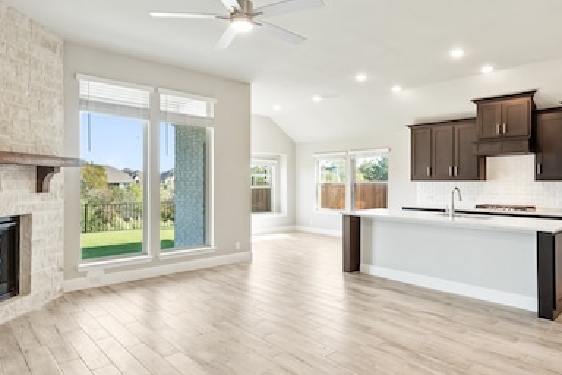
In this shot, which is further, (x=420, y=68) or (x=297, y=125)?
(x=297, y=125)

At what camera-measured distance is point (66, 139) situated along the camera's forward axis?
4.78 metres

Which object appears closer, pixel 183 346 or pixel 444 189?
pixel 183 346

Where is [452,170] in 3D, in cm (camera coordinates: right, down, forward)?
(324, -32, 697)

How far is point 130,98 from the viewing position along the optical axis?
5.40m

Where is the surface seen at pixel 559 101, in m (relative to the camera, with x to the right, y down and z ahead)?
(4.33, -1.33, 5.65)

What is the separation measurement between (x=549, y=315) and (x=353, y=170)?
6.25 meters

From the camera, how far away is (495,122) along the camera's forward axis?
20.1 ft

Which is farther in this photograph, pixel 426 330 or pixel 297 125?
pixel 297 125

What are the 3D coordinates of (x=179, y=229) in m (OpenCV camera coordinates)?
(-1.55, 0.63, 5.97)

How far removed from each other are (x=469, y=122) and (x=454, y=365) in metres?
5.09

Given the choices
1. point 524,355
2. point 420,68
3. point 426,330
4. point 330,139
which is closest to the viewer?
point 524,355

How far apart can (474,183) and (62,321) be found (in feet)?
21.9

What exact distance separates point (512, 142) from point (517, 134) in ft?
0.50

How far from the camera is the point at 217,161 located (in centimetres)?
627

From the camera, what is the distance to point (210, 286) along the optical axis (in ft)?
16.7

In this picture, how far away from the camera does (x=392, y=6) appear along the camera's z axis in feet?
11.9

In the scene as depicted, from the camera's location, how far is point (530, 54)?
4933mm

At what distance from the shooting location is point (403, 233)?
5.13 m

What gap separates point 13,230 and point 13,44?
6.38 ft

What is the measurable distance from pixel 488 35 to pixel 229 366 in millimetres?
4451

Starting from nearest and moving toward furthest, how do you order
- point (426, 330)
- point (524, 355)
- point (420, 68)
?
1. point (524, 355)
2. point (426, 330)
3. point (420, 68)

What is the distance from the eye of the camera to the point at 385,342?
3.27 m
